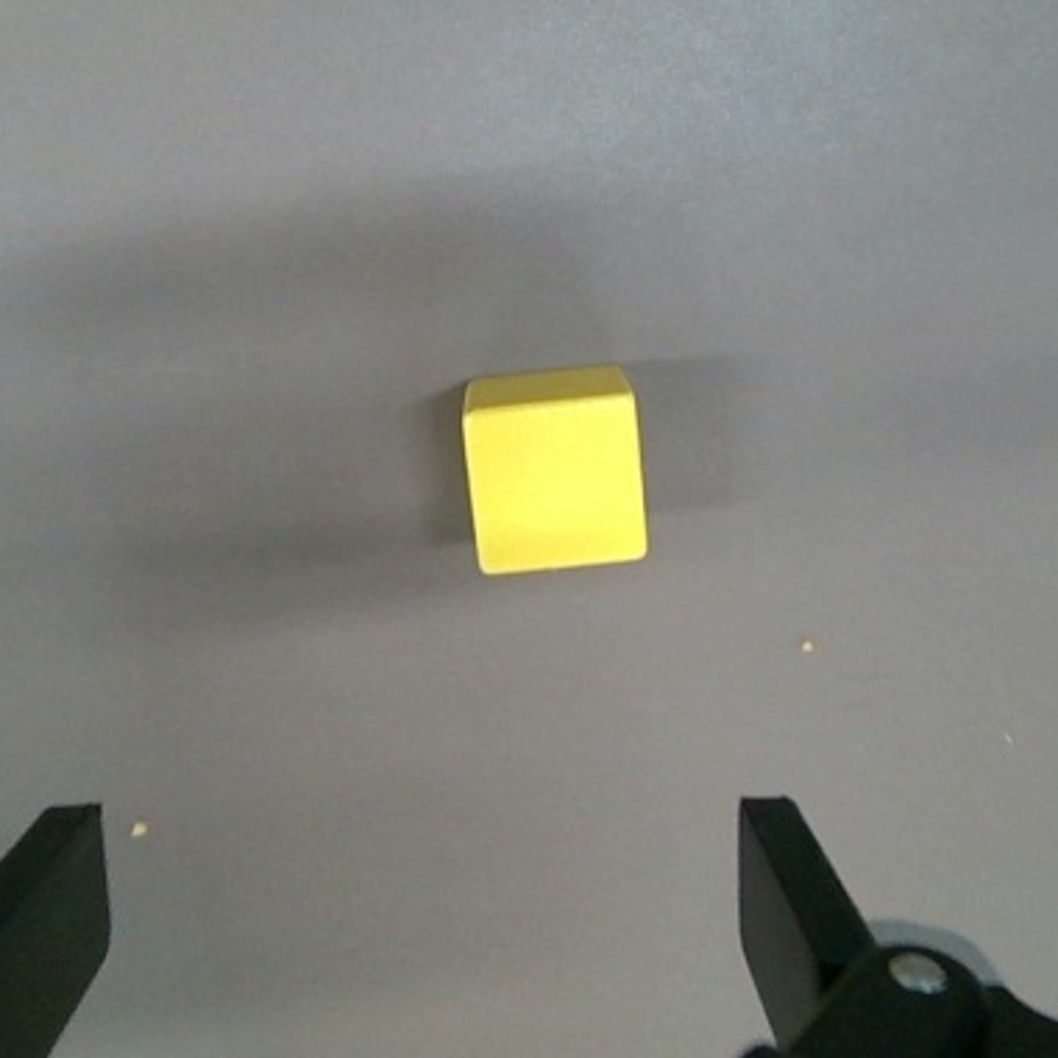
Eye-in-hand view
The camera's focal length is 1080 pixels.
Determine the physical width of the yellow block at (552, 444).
49 mm
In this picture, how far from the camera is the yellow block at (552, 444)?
306 mm
